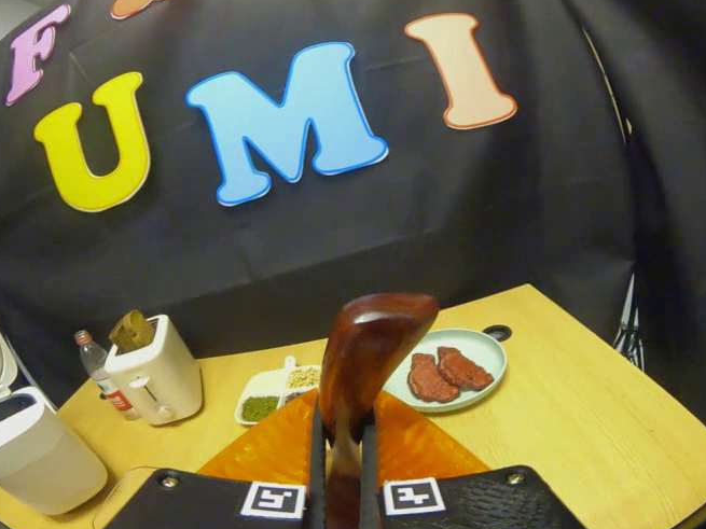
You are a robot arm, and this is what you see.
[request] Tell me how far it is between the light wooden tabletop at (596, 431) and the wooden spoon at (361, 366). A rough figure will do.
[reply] 0.42 meters
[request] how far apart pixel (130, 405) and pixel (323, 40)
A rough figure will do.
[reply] 0.95 meters
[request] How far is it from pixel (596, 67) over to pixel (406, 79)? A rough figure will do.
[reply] 0.48 meters
